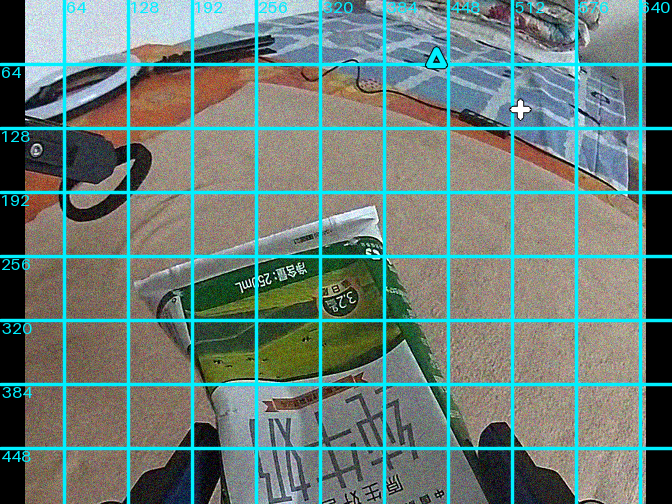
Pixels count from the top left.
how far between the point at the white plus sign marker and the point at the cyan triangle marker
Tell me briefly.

Around 29 cm.

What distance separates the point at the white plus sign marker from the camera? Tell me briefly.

Close to 66 cm.

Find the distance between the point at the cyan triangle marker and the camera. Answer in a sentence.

It's roughly 85 cm from the lens.

